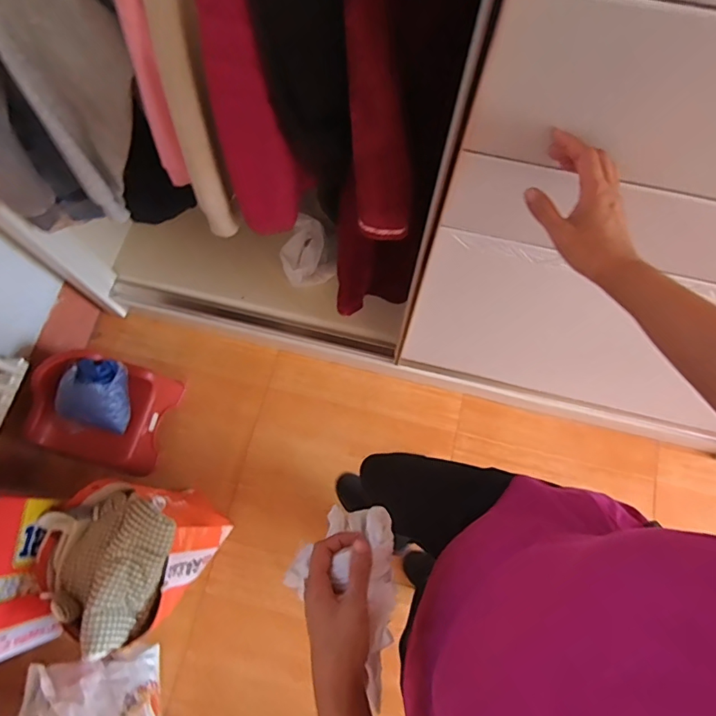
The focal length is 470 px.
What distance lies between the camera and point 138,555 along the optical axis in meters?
1.012

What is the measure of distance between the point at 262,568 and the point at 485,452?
2.360 ft

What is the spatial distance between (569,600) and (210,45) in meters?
0.656

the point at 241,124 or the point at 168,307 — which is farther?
the point at 168,307

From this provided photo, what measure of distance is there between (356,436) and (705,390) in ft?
3.532

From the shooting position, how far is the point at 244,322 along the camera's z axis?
1.493 metres

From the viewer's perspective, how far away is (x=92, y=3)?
1.933 feet

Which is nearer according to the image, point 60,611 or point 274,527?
point 60,611

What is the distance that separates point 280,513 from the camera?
1.384m

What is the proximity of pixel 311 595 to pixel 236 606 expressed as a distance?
0.983m

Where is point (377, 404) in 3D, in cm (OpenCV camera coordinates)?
(5.9, 14.4, 146.1)

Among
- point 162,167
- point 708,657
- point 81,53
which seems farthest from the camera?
point 162,167

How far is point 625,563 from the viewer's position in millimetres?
274

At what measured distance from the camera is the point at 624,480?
4.518 feet

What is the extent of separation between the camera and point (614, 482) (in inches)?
54.00

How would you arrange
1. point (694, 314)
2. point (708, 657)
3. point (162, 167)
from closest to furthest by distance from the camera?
point (708, 657) → point (694, 314) → point (162, 167)

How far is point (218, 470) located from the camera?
57.21 inches

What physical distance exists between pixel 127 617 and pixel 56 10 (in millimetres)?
1071

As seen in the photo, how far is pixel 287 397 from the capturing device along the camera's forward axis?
1.499 m

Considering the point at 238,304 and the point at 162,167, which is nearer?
the point at 162,167

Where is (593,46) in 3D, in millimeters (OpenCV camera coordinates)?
(218, -289, 438)

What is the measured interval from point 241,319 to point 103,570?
77.1 centimetres

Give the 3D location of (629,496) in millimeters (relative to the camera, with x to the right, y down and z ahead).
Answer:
(783, 398, 1364)
